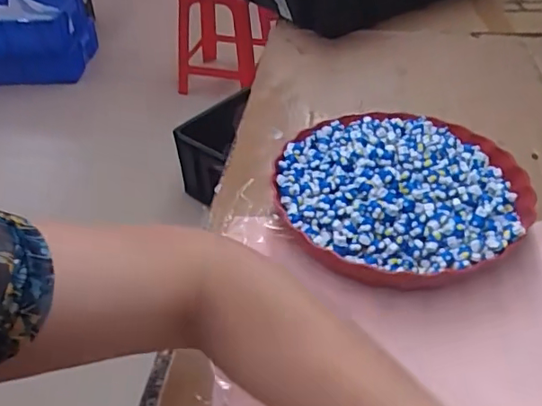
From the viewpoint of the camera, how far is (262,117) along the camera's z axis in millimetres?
732

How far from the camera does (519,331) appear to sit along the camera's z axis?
1.473 ft

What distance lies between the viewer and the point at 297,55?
2.885 feet

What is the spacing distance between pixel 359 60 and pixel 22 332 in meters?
0.703

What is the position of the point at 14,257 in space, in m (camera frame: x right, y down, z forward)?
(-0.117, 0.025, 0.243)

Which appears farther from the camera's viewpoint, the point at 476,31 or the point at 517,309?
the point at 476,31

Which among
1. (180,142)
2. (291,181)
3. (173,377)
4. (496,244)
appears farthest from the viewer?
(180,142)

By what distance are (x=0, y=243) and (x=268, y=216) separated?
1.167 feet

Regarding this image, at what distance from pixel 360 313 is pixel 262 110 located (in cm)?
37.4

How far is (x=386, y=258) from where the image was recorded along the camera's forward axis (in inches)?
18.43

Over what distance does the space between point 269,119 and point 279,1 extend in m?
0.406

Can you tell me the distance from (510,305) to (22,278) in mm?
395

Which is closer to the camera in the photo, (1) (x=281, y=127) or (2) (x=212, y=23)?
(1) (x=281, y=127)

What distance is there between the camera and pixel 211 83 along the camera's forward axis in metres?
2.442

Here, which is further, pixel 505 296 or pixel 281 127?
pixel 281 127

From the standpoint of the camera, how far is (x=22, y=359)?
29.9 cm

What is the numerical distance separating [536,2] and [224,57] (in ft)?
6.506

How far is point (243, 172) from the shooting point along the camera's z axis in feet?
2.054

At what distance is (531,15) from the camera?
40.91 inches

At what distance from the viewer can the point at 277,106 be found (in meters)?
0.753

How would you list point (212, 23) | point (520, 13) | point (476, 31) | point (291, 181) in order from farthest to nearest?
point (212, 23)
point (520, 13)
point (476, 31)
point (291, 181)

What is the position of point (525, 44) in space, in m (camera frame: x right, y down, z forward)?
(0.424, -0.265, 0.911)

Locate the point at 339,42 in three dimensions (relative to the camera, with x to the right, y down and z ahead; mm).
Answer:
(114, -269, 905)
